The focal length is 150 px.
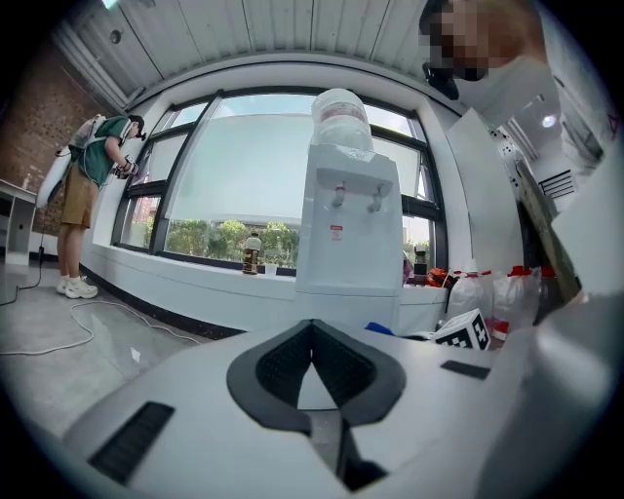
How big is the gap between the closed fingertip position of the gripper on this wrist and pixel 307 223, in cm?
29.2

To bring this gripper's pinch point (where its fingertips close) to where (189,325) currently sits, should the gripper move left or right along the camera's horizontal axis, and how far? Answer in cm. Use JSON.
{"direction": "left", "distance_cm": 71.5}

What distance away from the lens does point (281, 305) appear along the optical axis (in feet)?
2.29

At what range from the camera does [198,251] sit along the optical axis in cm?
107.0

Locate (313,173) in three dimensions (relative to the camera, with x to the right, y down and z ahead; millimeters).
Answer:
(4, -215, 395)

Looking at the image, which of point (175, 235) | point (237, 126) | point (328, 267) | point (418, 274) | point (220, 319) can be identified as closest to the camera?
point (328, 267)

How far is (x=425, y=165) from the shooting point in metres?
1.26

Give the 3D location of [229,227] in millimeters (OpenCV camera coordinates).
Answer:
(-673, -173, 1103)

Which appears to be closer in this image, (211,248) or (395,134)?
(211,248)

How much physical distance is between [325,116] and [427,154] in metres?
1.51

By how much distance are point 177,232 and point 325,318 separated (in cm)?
149.2

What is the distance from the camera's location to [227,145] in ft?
3.88

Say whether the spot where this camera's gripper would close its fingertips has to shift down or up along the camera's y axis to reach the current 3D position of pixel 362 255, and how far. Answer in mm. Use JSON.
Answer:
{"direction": "up", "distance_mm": 33}

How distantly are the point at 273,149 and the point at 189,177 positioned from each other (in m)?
0.89

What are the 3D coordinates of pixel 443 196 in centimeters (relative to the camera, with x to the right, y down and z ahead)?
(129.0, -51.7, 112.2)

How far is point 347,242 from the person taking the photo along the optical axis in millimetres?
408

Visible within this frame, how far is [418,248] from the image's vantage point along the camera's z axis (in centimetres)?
93.0

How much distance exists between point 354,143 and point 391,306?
58.8 centimetres

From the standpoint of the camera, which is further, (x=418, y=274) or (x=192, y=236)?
(x=192, y=236)

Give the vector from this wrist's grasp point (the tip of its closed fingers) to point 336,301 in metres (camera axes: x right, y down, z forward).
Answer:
(0.054, 0.080, 0.245)

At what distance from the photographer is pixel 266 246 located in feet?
3.61

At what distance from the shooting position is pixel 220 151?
3.845 ft

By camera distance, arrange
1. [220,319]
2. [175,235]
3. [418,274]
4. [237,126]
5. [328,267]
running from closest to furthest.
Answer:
[328,267]
[220,319]
[418,274]
[175,235]
[237,126]

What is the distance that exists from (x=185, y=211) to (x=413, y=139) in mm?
2494

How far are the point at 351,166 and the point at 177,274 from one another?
1025 mm

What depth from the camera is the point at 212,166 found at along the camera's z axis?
3.776 ft
